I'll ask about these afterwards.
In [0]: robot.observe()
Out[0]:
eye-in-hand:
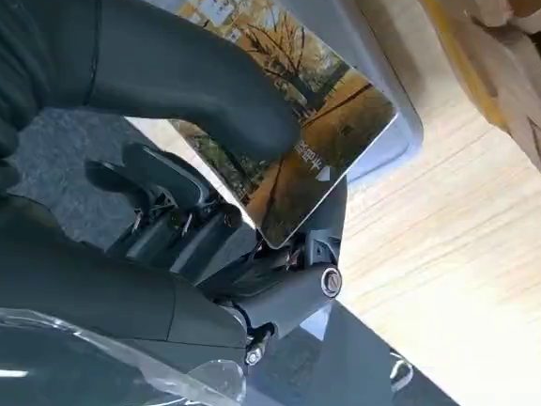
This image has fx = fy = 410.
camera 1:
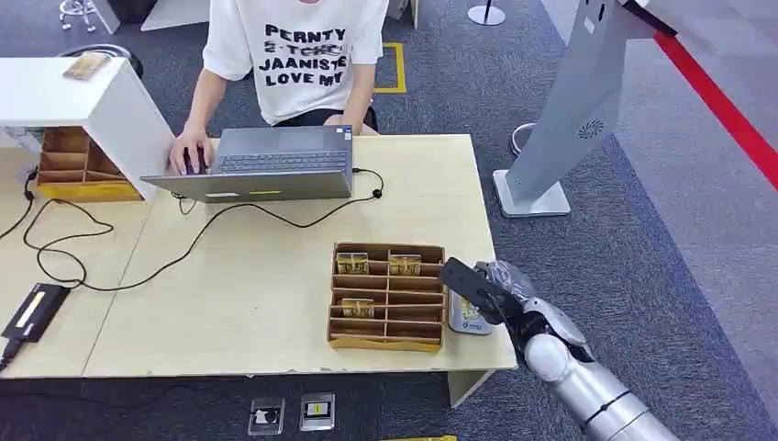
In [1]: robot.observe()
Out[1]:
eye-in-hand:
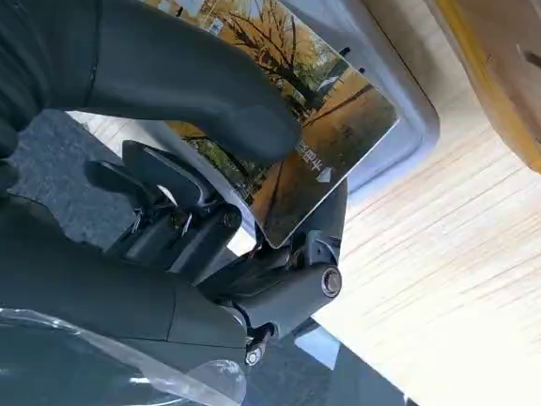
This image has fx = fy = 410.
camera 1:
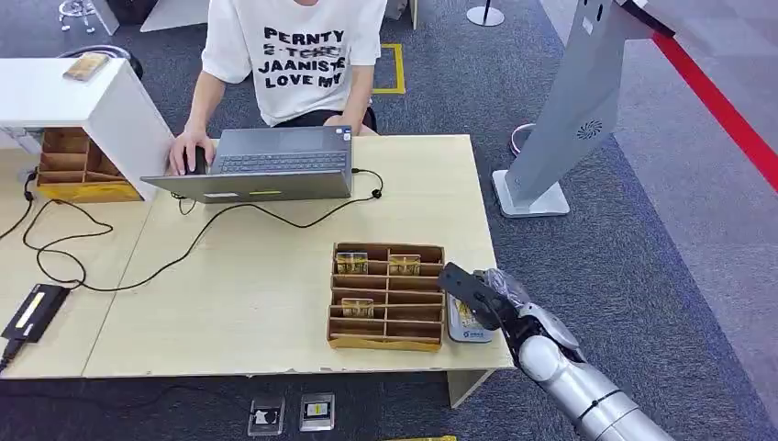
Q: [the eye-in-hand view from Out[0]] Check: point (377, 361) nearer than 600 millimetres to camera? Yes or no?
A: no
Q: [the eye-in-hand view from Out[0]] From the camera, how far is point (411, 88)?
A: 189 millimetres
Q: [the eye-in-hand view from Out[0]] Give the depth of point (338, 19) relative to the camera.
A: 168 millimetres
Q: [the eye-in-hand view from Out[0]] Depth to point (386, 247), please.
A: 244 millimetres
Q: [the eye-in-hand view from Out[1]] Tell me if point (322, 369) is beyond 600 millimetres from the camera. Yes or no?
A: yes
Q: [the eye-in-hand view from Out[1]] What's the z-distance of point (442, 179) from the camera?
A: 181 millimetres
